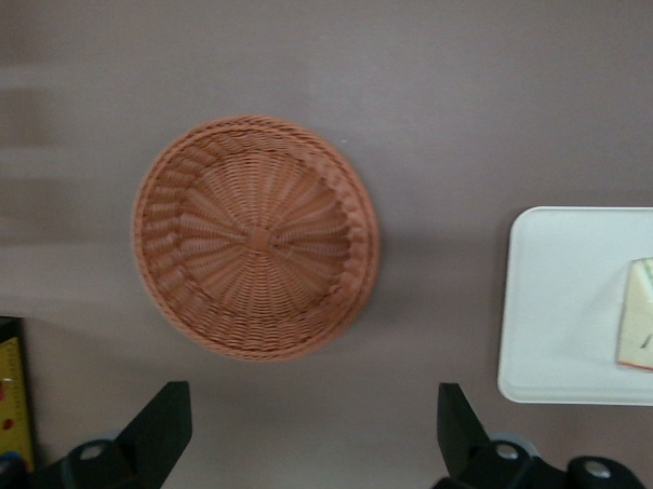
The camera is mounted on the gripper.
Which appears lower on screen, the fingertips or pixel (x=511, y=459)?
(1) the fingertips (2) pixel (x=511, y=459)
2
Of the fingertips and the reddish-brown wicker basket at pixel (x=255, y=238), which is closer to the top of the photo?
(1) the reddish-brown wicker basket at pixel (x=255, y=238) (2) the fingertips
1
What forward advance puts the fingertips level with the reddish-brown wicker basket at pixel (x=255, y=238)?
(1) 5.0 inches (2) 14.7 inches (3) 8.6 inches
2
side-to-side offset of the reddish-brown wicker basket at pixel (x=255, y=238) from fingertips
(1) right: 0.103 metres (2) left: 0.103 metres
2
